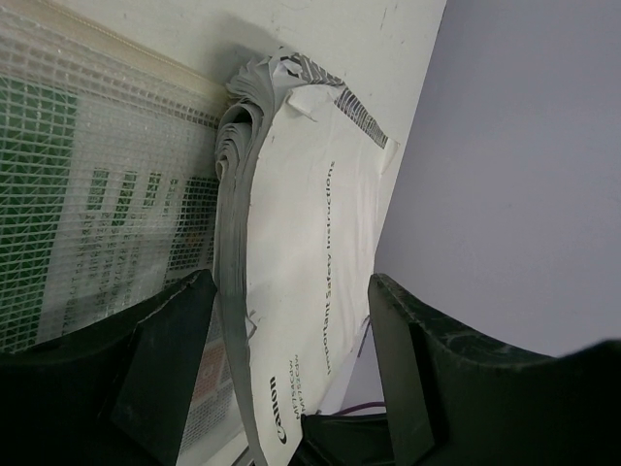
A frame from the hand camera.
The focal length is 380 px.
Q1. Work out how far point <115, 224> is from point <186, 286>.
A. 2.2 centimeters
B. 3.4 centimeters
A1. B

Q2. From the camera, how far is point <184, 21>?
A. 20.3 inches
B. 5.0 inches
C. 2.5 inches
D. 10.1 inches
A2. B

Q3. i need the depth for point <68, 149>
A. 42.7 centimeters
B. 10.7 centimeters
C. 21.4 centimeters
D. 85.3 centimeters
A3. B

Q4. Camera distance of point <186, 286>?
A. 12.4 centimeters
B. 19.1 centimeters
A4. A

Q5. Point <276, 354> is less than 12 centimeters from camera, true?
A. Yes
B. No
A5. B

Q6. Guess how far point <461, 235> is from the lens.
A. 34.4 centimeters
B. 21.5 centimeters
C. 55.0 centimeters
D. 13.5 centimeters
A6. C

